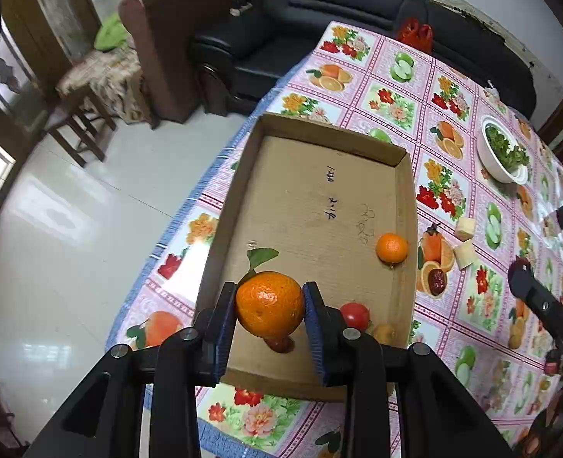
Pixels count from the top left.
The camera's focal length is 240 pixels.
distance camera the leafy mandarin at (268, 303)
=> Approximately 0.100 metres
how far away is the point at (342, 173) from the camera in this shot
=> Approximately 0.294 metres
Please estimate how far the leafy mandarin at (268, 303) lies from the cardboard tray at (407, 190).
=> Approximately 0.249 metres
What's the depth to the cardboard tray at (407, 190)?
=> Approximately 0.269 metres
